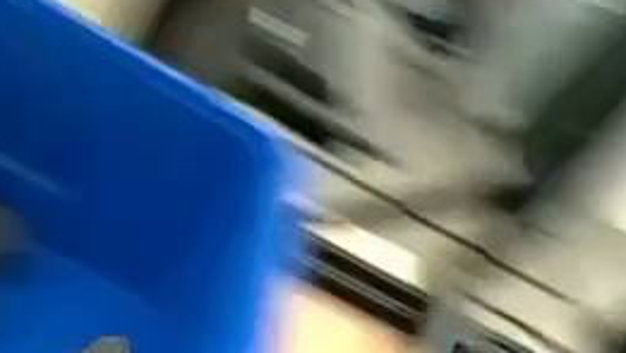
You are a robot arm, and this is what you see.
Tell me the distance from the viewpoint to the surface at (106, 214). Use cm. That's 66.1 centimeters.
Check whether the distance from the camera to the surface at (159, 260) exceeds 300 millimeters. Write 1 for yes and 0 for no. 1
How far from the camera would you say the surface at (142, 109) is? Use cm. Approximately 63.2 centimeters.
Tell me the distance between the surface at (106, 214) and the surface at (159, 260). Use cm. That's roughly 6.1 centimeters.
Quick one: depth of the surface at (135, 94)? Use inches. About 24.7 inches.
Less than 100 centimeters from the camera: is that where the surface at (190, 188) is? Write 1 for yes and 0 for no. 1
